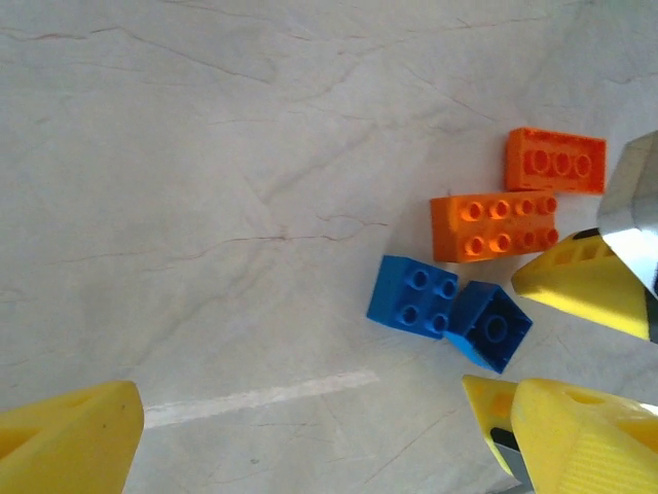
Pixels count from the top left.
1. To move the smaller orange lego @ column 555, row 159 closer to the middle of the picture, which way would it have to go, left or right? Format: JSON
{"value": "left"}
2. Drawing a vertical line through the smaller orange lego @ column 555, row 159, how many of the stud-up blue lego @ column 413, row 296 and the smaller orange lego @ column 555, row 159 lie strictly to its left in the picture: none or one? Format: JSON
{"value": "one"}
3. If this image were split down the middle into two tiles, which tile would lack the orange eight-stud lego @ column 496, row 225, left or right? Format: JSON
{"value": "left"}
